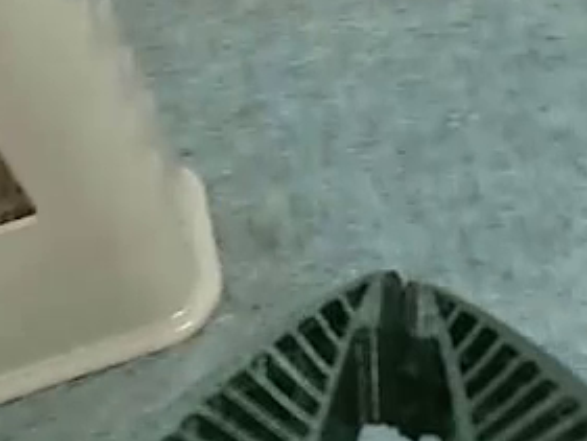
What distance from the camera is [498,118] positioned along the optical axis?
0.296 meters

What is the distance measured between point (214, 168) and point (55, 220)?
0.087m

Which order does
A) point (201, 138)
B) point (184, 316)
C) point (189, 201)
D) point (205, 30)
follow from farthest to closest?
point (205, 30)
point (201, 138)
point (189, 201)
point (184, 316)

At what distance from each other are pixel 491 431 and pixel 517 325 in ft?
0.480

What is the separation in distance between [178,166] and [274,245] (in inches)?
1.72

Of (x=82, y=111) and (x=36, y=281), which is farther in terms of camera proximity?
(x=36, y=281)

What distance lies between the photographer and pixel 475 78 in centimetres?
31.3

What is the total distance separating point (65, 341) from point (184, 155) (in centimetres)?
8.1

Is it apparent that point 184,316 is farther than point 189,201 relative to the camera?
No

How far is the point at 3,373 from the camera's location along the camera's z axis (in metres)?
0.264

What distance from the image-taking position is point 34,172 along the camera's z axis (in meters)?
0.221

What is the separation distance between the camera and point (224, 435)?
0.329 feet

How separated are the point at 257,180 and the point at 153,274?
0.197ft

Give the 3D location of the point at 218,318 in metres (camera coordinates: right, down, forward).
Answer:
(-0.020, 0.026, 0.269)

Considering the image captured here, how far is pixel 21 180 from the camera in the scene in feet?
0.729

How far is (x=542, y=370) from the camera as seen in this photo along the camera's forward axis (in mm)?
104

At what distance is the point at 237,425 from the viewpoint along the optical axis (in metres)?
0.102

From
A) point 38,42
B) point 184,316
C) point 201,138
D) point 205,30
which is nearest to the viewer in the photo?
point 38,42

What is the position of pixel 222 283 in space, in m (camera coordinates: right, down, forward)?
(-0.019, 0.017, 0.276)

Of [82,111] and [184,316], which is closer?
[82,111]

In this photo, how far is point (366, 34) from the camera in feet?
1.126

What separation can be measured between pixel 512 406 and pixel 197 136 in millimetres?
236

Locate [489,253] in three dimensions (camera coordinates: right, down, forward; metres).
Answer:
(0.054, 0.010, 0.259)
